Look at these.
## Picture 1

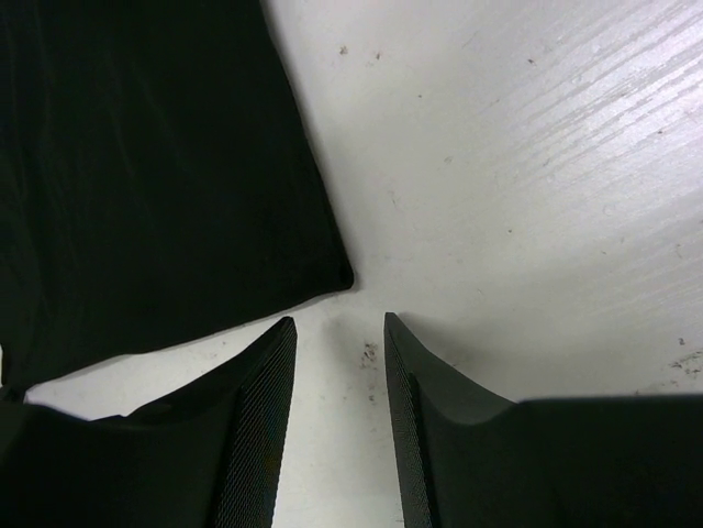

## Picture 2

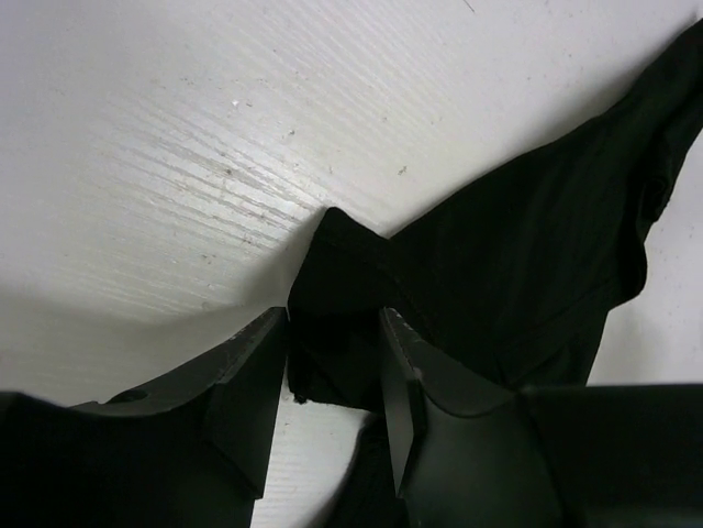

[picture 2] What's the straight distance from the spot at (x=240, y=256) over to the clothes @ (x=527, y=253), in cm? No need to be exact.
Approx. 16 centimeters.

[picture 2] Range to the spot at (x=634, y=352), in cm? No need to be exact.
Approx. 37 centimeters.

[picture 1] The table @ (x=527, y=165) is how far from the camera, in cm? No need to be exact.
Approx. 12 centimeters.

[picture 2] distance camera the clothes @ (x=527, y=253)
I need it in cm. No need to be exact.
Approx. 24 centimeters.

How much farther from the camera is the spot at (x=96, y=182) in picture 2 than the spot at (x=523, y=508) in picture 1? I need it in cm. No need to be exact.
9 centimeters.

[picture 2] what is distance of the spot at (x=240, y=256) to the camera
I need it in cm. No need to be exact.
Approx. 15 centimeters.

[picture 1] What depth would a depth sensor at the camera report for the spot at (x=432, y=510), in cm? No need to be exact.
Approx. 7 centimeters.

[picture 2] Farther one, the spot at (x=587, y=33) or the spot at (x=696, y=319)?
The spot at (x=696, y=319).

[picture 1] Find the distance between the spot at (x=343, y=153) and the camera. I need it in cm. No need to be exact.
Approx. 16 centimeters.

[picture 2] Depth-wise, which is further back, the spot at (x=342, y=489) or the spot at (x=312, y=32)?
The spot at (x=342, y=489).

